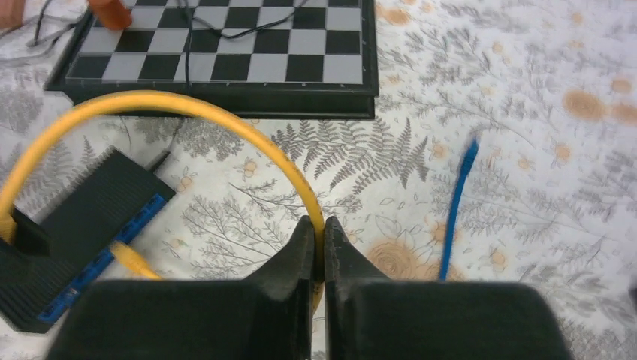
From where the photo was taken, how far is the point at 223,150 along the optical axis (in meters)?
0.314

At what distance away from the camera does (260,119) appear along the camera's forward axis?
0.329 meters

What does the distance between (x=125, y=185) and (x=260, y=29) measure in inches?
7.86

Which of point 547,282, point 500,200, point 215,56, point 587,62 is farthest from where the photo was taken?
point 587,62

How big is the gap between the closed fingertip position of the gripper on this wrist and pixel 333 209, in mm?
135

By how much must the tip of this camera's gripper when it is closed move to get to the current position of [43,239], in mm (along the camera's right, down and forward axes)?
(-139, 10, 12)

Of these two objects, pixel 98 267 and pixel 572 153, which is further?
pixel 572 153

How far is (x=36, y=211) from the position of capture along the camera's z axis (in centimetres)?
29.1

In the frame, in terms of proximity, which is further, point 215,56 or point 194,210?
point 215,56

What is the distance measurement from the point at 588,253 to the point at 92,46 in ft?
1.632

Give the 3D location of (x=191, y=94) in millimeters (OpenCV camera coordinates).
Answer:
(-122, -84, 303)

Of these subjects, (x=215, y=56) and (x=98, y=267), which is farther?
(x=215, y=56)

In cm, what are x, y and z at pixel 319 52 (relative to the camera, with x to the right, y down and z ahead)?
(-0.2, -12.9, 31.7)

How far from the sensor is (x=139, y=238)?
10.90 inches

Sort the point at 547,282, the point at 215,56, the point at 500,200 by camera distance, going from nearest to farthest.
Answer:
the point at 547,282, the point at 500,200, the point at 215,56

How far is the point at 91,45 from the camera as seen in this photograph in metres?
0.330

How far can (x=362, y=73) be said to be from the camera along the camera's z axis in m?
0.304

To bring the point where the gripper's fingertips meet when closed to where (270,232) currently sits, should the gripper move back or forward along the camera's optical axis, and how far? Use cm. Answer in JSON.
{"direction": "forward", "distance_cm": 12.7}

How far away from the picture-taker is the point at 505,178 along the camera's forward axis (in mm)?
293

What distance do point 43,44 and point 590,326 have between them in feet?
2.024

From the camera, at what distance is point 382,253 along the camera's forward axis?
266 mm

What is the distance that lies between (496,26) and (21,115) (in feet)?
1.765

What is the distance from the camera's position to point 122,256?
255mm

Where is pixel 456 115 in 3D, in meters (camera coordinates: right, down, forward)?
(0.136, -0.069, 0.326)

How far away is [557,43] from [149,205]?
46.1 centimetres

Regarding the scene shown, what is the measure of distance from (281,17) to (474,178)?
25.4cm

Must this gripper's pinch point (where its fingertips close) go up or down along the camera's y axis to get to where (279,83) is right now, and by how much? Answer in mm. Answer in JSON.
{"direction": "up", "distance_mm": 111}
